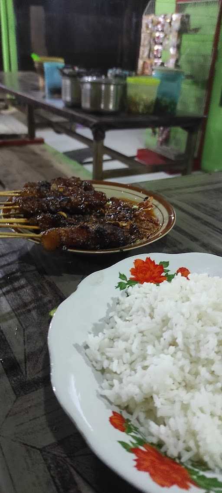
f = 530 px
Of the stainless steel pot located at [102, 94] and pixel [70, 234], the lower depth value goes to pixel [70, 234].
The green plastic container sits 2.51m from the camera.
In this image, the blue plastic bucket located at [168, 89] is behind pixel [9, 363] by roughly 1.41m.
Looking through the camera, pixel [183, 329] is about 1.16m away.
